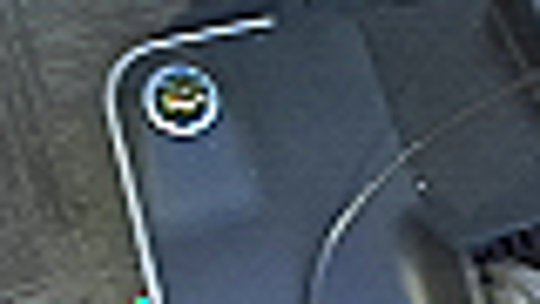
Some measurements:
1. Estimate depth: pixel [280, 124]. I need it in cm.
49.1 centimetres.
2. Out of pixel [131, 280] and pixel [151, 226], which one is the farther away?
Pixel [131, 280].
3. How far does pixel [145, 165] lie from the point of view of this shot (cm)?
45.7 centimetres.
